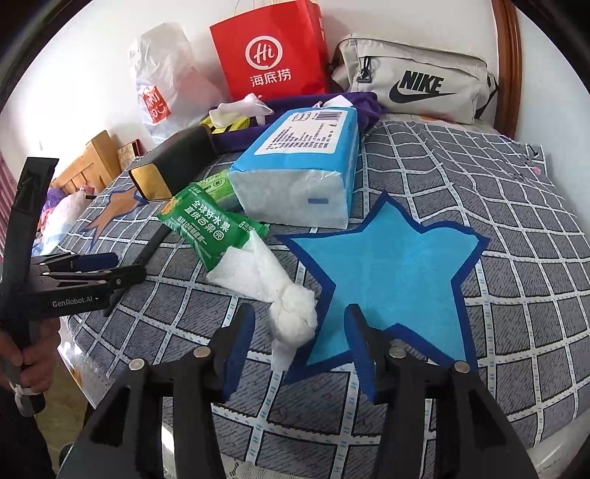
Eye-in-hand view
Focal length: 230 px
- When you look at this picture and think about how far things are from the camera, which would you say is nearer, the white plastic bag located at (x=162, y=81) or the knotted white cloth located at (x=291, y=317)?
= knotted white cloth
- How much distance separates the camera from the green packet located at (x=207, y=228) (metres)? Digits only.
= 0.183
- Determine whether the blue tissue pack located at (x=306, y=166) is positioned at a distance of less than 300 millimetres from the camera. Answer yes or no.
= Yes.
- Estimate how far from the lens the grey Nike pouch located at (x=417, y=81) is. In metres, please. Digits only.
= 0.303
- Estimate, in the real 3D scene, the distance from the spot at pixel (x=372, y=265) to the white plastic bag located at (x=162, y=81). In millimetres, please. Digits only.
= 564
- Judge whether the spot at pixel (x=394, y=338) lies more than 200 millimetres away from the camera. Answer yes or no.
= No.
